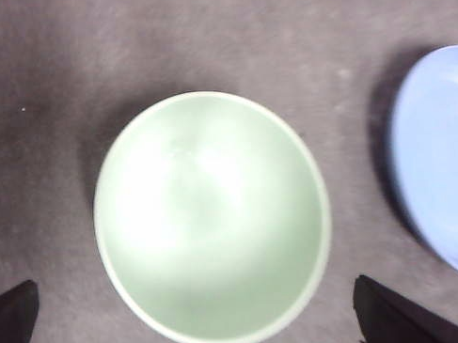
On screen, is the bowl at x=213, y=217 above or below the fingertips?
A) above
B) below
A) above
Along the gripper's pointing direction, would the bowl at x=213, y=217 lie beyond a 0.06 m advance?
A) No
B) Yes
B) Yes
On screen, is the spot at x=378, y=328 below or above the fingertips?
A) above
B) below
B) below
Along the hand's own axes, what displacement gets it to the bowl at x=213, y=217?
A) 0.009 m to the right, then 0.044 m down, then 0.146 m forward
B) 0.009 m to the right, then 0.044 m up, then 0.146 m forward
A) 0.009 m to the right, then 0.044 m down, then 0.146 m forward
